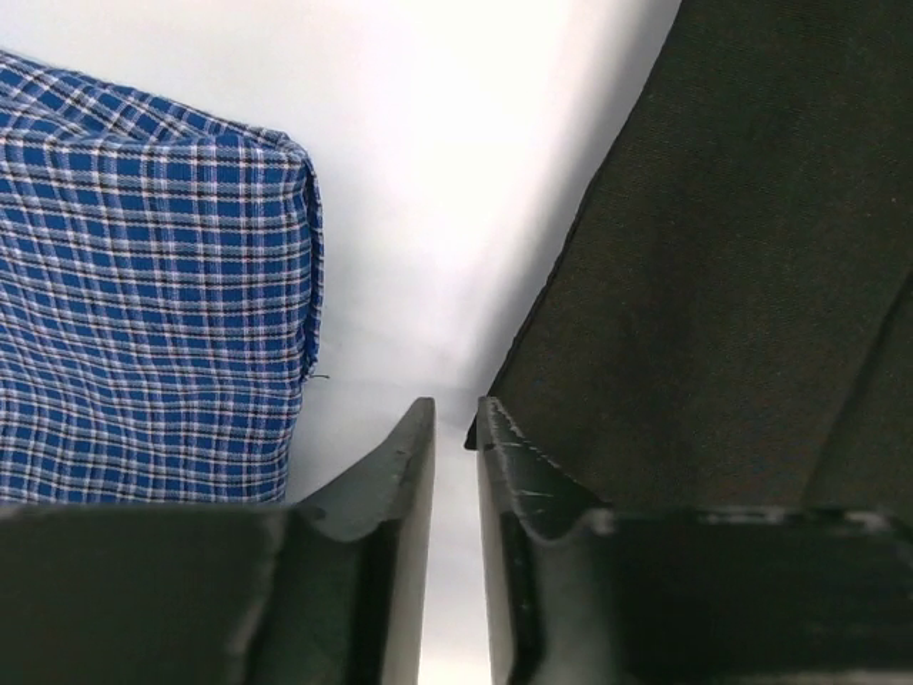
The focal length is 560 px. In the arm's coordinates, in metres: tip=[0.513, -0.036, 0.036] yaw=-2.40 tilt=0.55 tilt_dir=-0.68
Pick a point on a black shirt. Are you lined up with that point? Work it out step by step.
Black shirt: pixel (715, 287)
Where the gripper would land: (460, 387)
Gap right in the image ≈ 0.063 m
Gap up in the image ≈ 0.036 m
Image right, in the arm's axes = (cos(yaw), sin(yaw)) = (cos(-2.40), sin(-2.40)) = (-0.737, -0.675)
Image up, in the arm's axes = (-sin(yaw), cos(yaw)) = (0.675, -0.737)
Move = gap right * image right + gap up * image up = 0.063 * (-0.737, -0.675) + 0.036 * (0.675, -0.737) = (-0.022, -0.069) m
Goal = tip + move = (0.513, -0.036) + (-0.022, -0.069) = (0.491, -0.105) m
Distance to move = sqrt((-0.022)^2 + (-0.069)^2) = 0.072 m
Lined up (within 0.02 m)? 0.072 >= 0.02, so no
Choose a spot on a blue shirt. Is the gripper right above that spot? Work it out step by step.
Blue shirt: pixel (144, 287)
Where the gripper would land: (460, 387)
Gap right in the image ≈ -0.070 m
Gap up in the image ≈ 0.038 m
Image right, in the arm's axes = (cos(yaw), sin(yaw)) = (cos(-2.40), sin(-2.40)) = (-0.737, -0.675)
Image up, in the arm's axes = (-sin(yaw), cos(yaw)) = (0.675, -0.737)
Move = gap right * image right + gap up * image up = -0.070 * (-0.737, -0.675) + 0.038 * (0.675, -0.737) = (0.077, 0.019) m
Goal = tip + move = (0.513, -0.036) + (0.077, 0.019) = (0.590, -0.017) m
Distance to move = sqrt(0.077^2 + 0.019^2) = 0.079 m
Lined up (within 0.02 m)? 0.079 >= 0.02, so no
